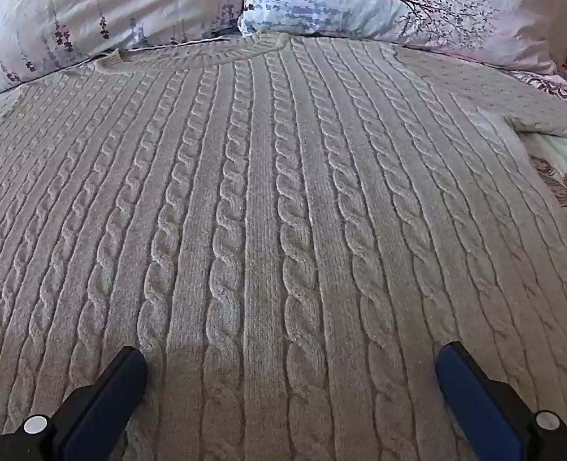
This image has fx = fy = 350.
Tell which is farther away: pixel (299, 99) or pixel (267, 23). pixel (267, 23)
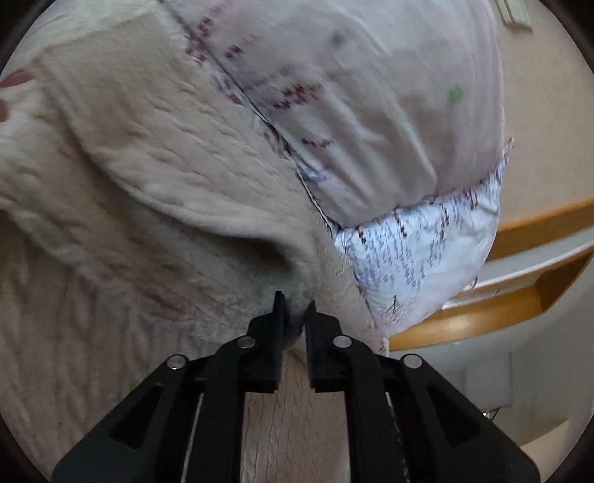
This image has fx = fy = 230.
Tell which is farther away: pixel (396, 109) or pixel (202, 63). pixel (396, 109)
